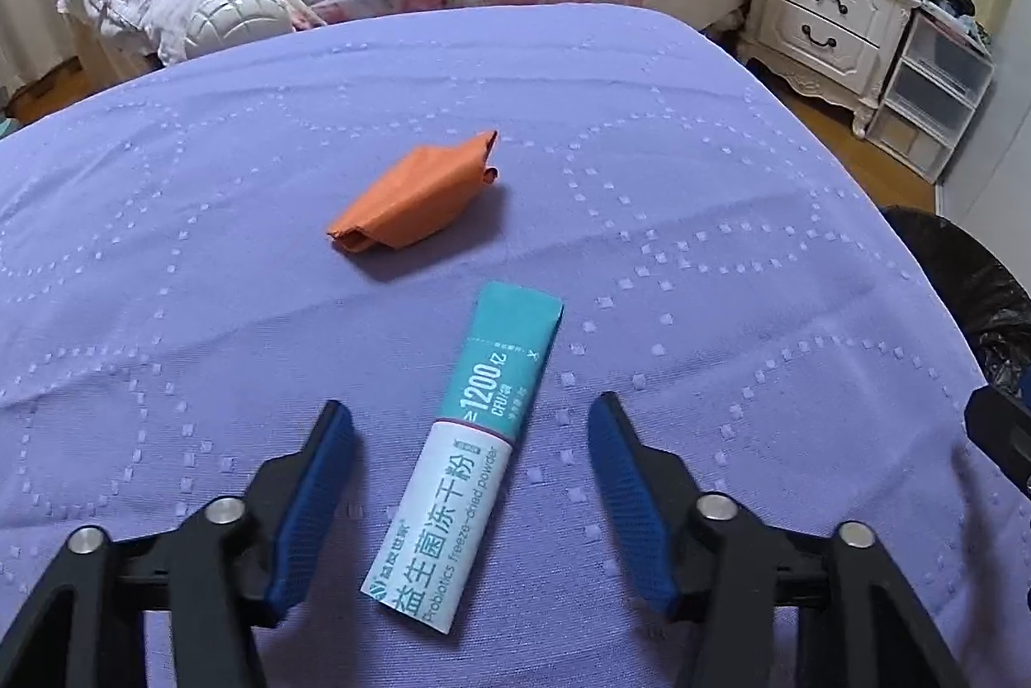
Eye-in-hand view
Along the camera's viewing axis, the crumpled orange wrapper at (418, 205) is 5.8 inches out.
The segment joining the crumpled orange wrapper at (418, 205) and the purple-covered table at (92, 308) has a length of 4.9 inches.
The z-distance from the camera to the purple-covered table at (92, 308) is 5.7 inches.
